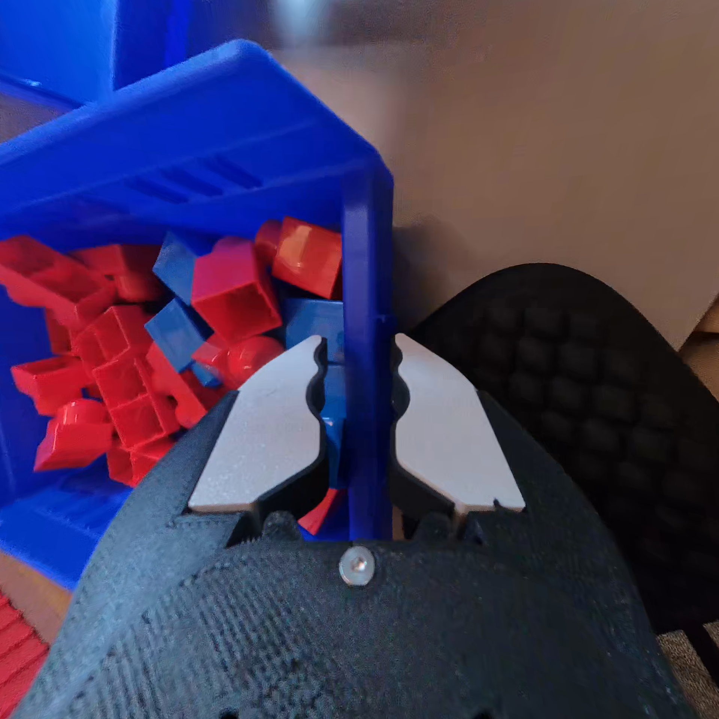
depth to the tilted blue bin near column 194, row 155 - 109 mm
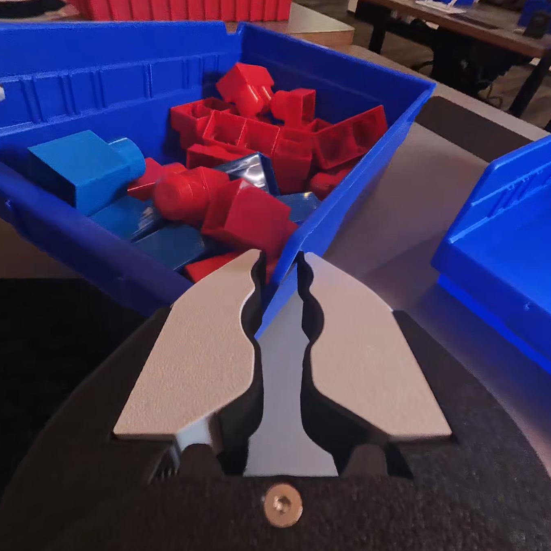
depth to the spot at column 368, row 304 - 97 mm
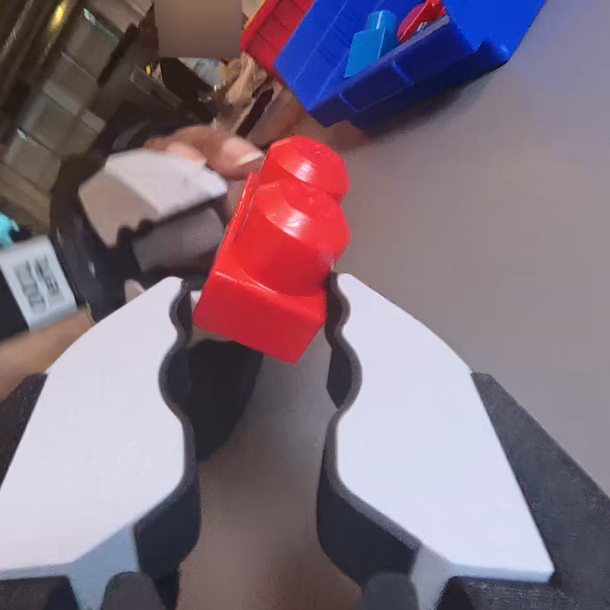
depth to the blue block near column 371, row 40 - 422 mm
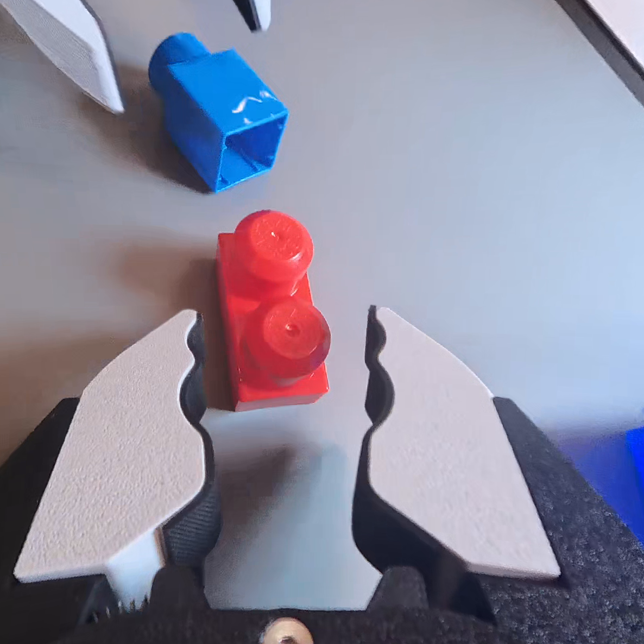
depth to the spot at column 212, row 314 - 166 mm
